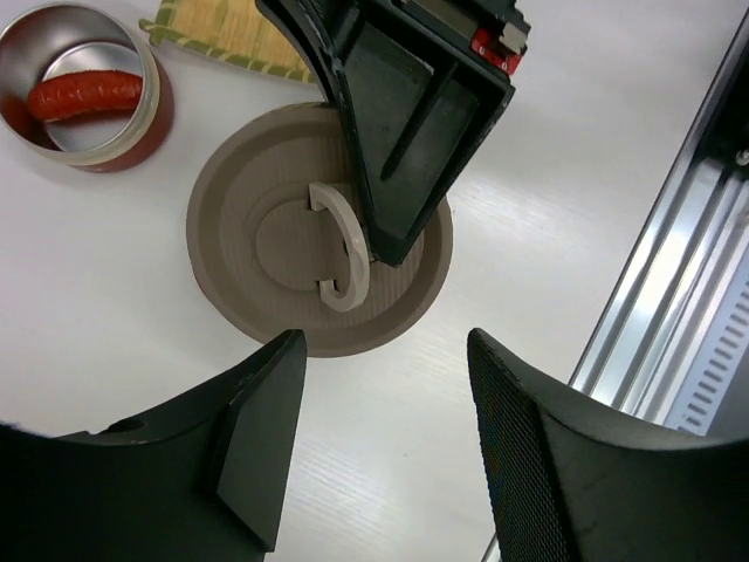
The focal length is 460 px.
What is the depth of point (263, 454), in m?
0.102
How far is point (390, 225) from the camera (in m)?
0.180
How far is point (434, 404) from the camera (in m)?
0.392
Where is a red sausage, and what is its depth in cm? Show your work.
Position in the image: (66, 96)
Edge pixels: (27, 102), (140, 85)
Apparent size = sqrt((140 - 27)^2 + (102 - 85)^2) = 114 px
Physical size ≈ 8.7 cm
Depth = focal length * physical size / apparent size = 460 * 8.7 / 114 = 35.1 cm
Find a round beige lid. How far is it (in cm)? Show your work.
Position in the image: (263, 251)
Edge pixels: (211, 157), (413, 323)
Apparent size = sqrt((413 - 211)^2 + (323 - 157)^2) = 261 px
Physical size ≈ 11.1 cm
Depth = focal length * physical size / apparent size = 460 * 11.1 / 261 = 19.6 cm
